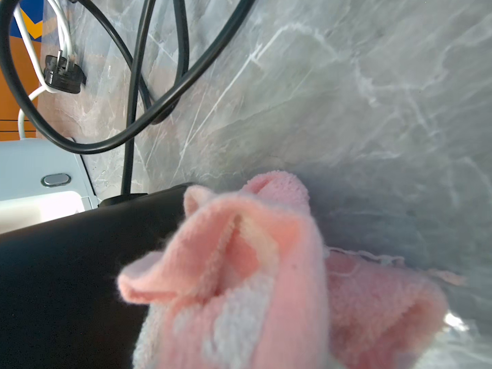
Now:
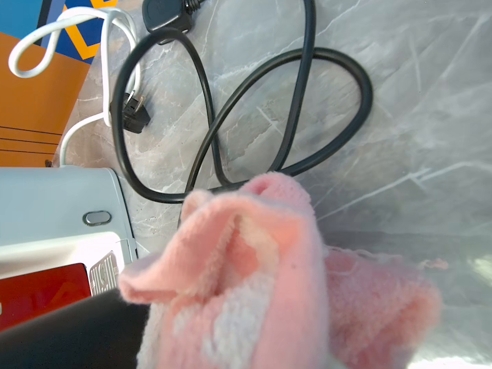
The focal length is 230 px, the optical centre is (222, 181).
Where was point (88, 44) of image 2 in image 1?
[34, 22]
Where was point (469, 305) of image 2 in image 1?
[298, 163]
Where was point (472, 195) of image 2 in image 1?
[290, 58]
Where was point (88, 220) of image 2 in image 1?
[47, 182]
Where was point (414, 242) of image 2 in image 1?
[259, 119]
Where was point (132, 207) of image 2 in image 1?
[89, 168]
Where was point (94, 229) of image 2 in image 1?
[54, 189]
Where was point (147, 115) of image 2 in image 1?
[83, 74]
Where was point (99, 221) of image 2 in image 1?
[58, 182]
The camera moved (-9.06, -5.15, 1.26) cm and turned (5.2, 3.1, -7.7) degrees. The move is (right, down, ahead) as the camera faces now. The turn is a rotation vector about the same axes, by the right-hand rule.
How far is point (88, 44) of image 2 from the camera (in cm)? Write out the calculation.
In image 1: (34, 22)
Lens distortion: small, but non-square pixels can throw off triangulation
Depth by eye ≈ 42.8 cm
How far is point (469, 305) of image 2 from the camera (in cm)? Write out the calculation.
In image 1: (298, 163)
Lens distortion: small, but non-square pixels can throw off triangulation
Depth by eye ≈ 11.7 cm
